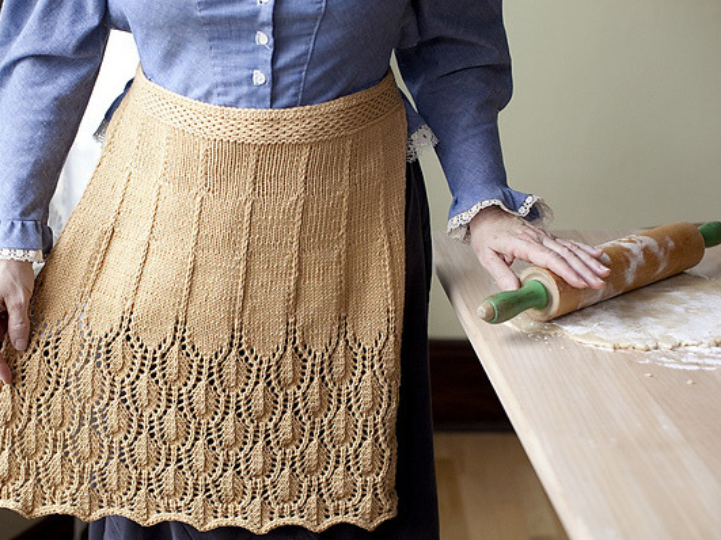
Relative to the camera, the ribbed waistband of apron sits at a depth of 1.65 m.
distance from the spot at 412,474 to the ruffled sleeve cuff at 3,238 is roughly 0.64 m
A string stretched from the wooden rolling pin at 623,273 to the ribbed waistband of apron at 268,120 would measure 0.49 m.
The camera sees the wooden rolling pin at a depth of 1.70 m.
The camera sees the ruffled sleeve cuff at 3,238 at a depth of 1.69 m.
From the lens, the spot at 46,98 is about 1.69 m away.
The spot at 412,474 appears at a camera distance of 1.86 m.
